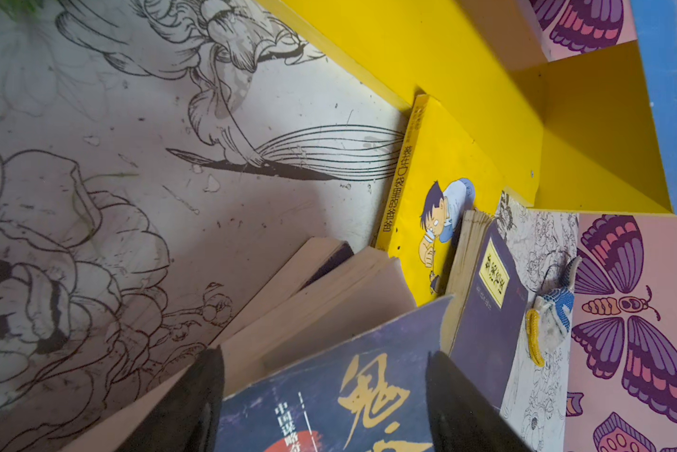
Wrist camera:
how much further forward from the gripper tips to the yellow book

16.3 cm

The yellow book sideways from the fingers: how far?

9.9 cm right

